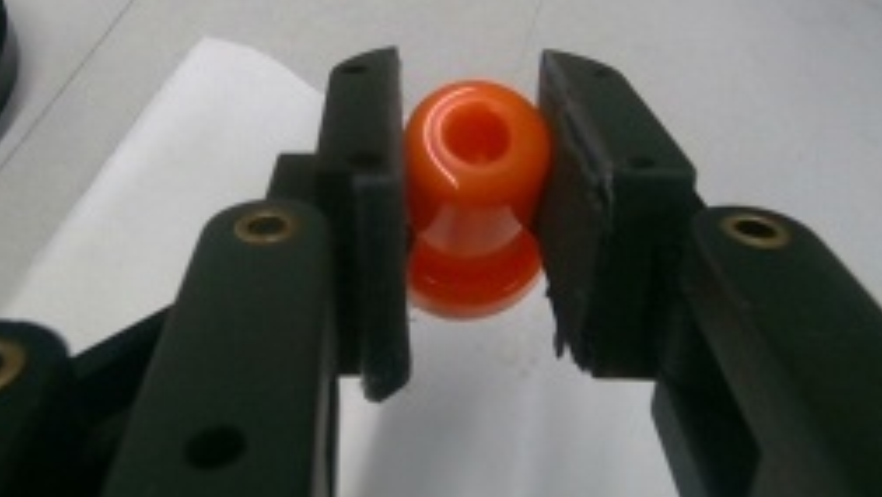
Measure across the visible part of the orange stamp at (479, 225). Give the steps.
Real size ~ 3.2 cm
Endpoints: (479, 82), (479, 316)
Size in pixels = 316 - 82 = 234 px
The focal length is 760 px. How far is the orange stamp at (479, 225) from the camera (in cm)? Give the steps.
Distance = focal length * real size / size in pixels = 760 * 3.2 / 234 = 10.4 cm
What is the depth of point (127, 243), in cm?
14.9
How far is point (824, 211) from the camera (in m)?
0.183
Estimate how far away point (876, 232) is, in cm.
18.3
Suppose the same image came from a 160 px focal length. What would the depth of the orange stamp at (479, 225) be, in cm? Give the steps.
Distance = focal length * real size / size in pixels = 160 * 3.2 / 234 = 2.2 cm
